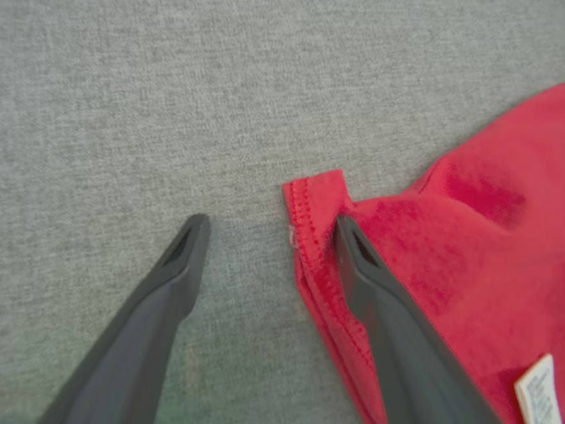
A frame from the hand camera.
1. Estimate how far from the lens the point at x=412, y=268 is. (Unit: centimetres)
10.8
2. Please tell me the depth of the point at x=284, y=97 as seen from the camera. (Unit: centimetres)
11.7
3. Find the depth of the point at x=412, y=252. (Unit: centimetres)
10.8
